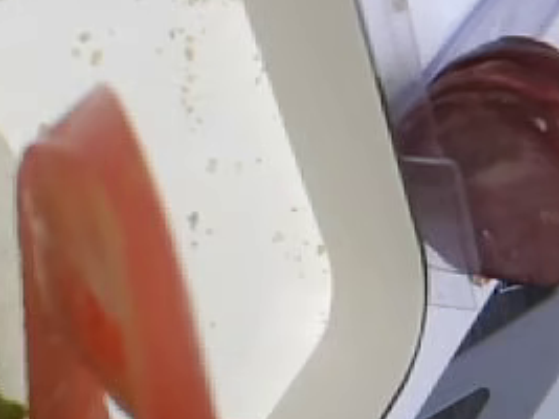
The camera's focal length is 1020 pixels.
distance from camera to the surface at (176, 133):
224 mm
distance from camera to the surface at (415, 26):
309 mm
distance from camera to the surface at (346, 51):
240 mm
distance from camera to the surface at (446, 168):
270 mm
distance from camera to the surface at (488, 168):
269 mm
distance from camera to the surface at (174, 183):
226 mm
